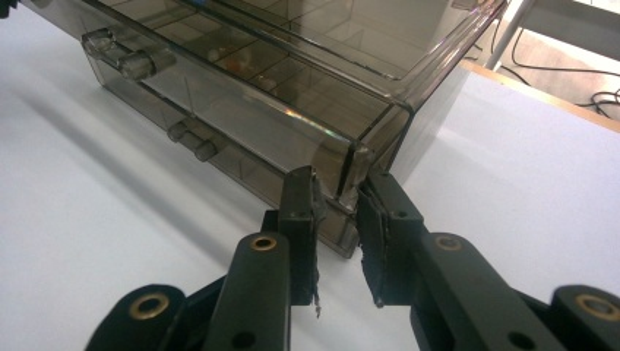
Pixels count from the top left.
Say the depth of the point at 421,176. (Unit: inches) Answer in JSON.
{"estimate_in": 8.7}

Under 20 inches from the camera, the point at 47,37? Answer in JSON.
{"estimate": true}

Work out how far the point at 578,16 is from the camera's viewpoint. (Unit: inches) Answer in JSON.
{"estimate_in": 49.4}

